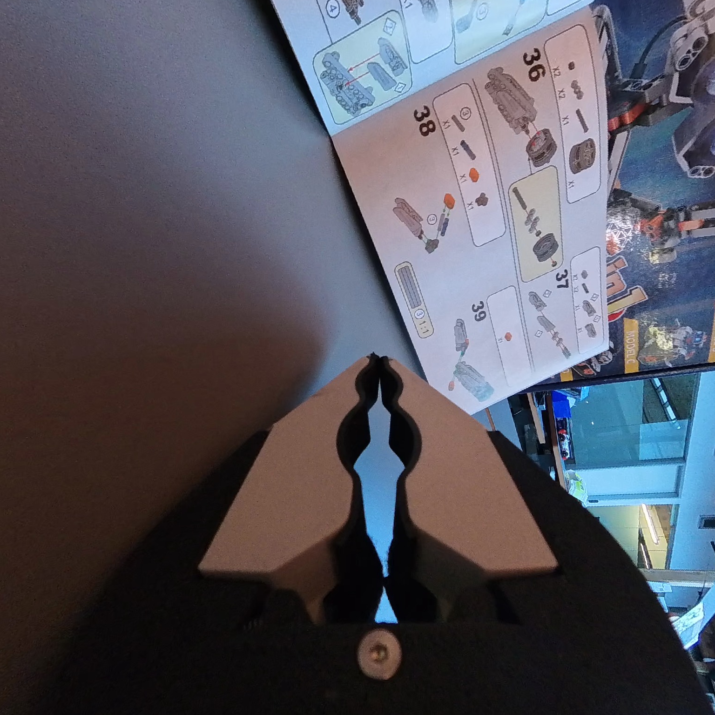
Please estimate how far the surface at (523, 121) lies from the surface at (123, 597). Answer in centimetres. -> 22.3 cm
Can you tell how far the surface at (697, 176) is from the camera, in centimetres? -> 18.7 cm
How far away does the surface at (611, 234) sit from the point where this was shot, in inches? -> 8.3 in
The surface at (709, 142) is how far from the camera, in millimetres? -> 179 mm
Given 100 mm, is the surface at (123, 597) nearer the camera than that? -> yep
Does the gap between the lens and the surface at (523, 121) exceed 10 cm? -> yep
